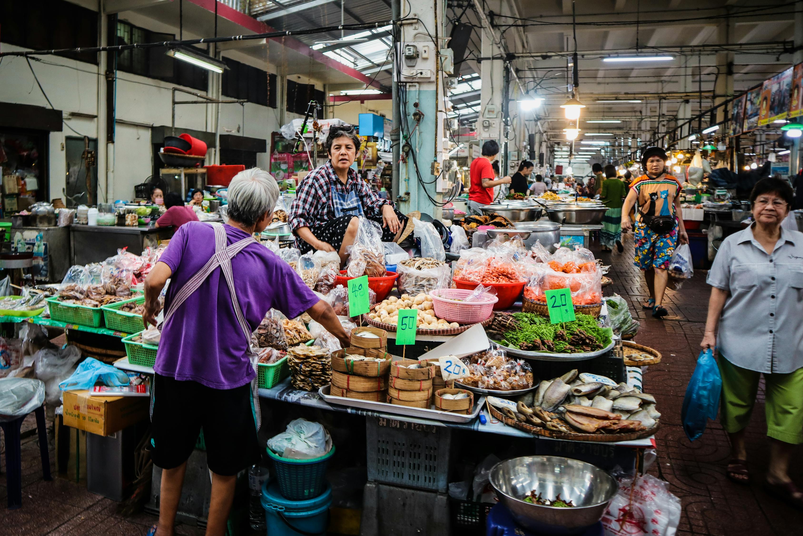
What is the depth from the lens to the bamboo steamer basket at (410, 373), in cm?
258.6
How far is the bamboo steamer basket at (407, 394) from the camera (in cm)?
259.4
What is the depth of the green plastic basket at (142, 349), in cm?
310.5
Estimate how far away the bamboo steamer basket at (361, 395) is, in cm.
268.6
